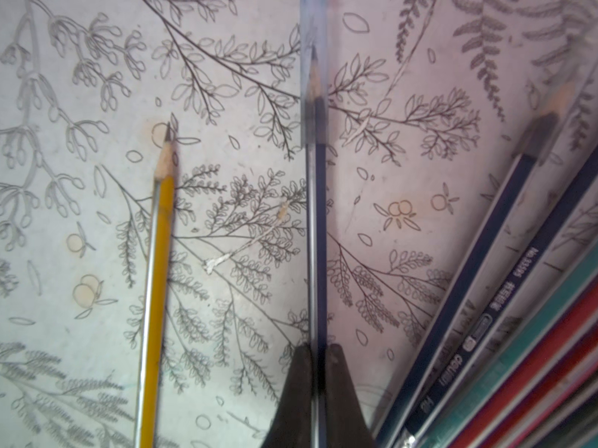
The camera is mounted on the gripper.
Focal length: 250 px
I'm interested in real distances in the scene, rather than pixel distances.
d(the spot at pixel 392,382, the spot at pixel 480,38) - 0.128 meters
the spot at pixel 504,159 depth value - 0.089 meters
camera depth of the spot at pixel 165,395 - 0.112 meters
nearer the camera, the spot at pixel 106,321 or the spot at pixel 480,38 - the spot at pixel 480,38
